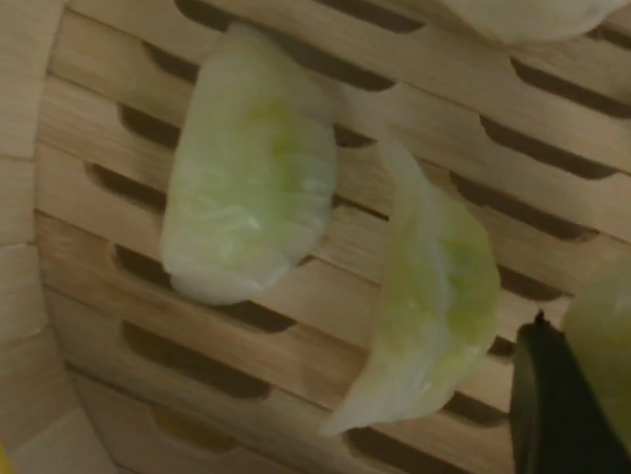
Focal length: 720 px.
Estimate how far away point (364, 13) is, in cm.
15.0
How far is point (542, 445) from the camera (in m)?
0.083
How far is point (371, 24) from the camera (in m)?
0.150
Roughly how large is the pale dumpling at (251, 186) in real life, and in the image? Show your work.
True size ≈ 5.4 cm
Endpoints: (230, 303), (278, 46)
Apparent size = √((278 - 230)² + (303 - 46)²) = 261 px
